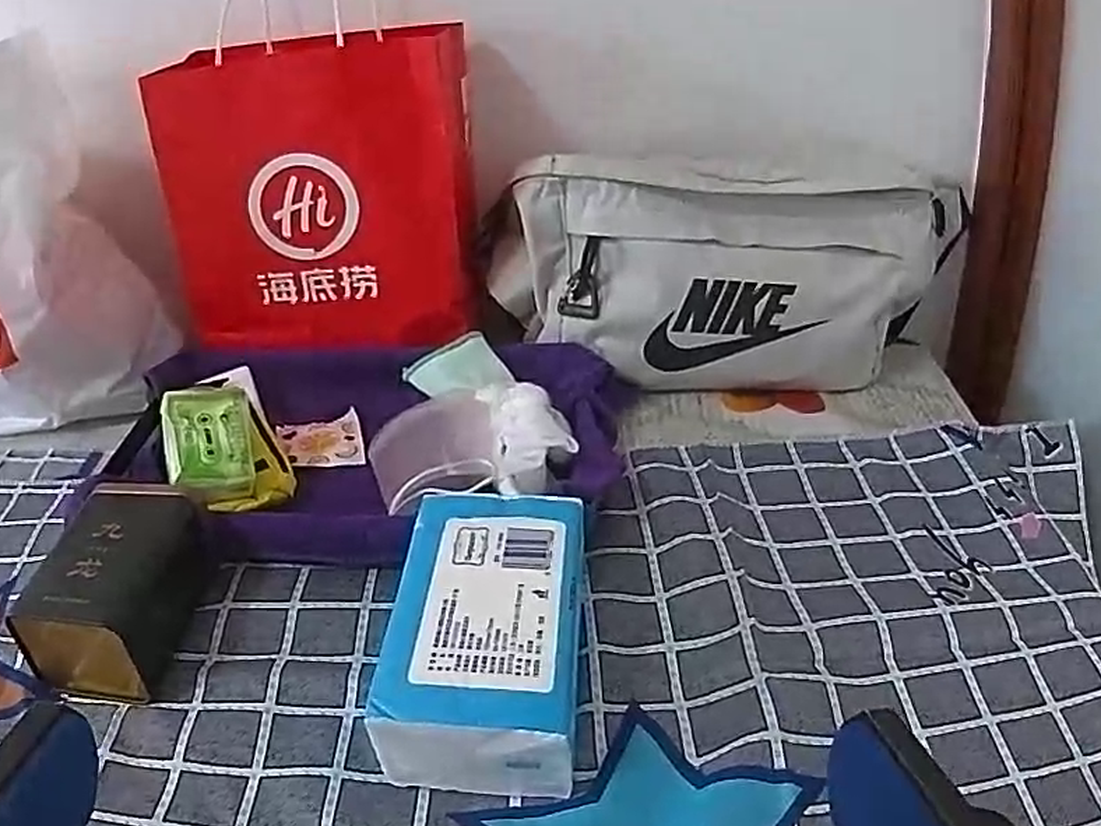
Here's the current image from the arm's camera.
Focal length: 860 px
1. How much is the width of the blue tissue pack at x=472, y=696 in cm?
8.9
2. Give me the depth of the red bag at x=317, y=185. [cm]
60.2
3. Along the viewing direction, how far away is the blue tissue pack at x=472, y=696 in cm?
36.2
